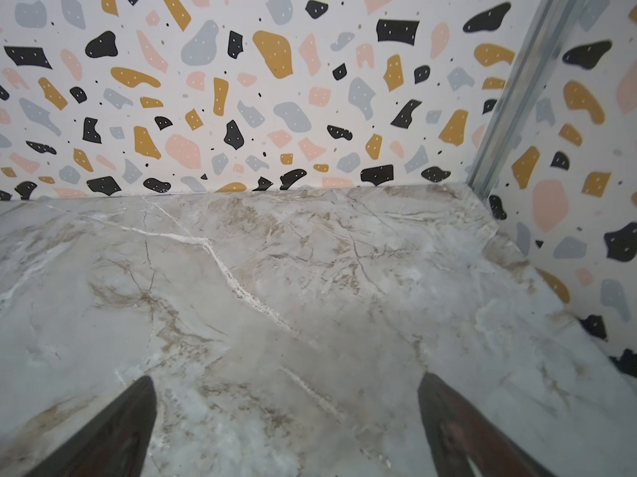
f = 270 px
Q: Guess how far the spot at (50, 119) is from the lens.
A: I'd estimate 37.5 cm.
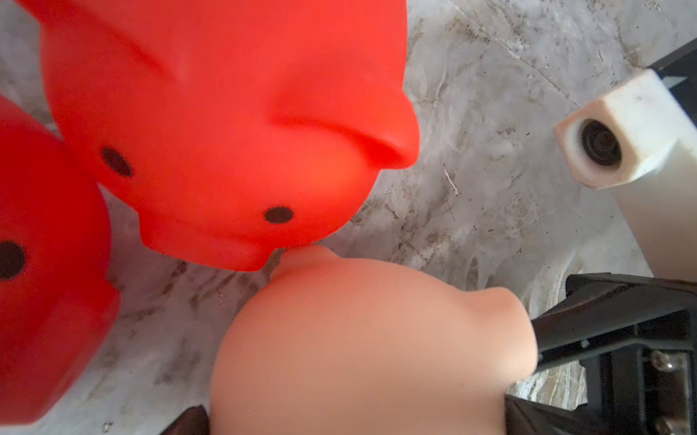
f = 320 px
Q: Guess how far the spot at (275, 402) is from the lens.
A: I'd estimate 7.6 cm.
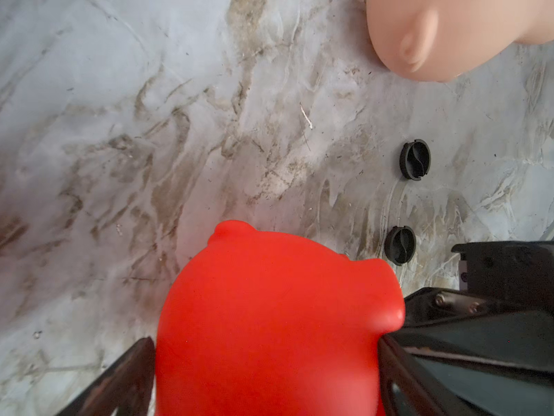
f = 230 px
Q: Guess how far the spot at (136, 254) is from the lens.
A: I'd estimate 13.3 cm.
